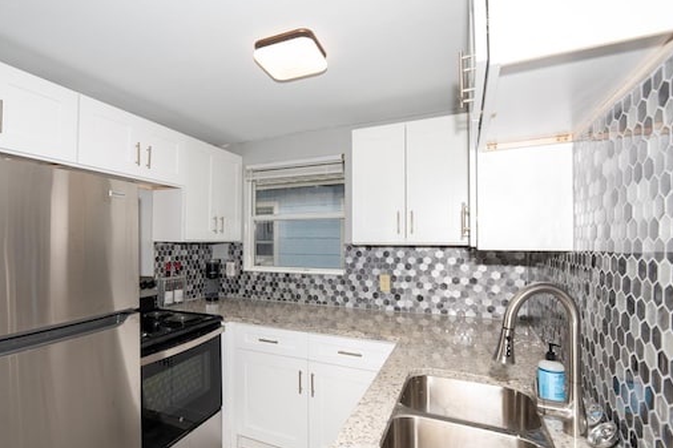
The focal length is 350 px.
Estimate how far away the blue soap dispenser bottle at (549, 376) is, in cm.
100.1
